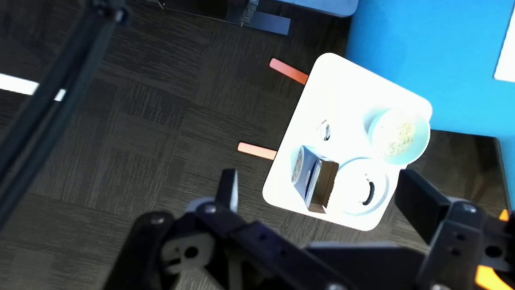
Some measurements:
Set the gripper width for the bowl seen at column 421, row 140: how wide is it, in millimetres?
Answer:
My estimate is 146 mm.
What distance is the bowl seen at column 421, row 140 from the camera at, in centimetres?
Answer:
I'd estimate 73.5 cm.
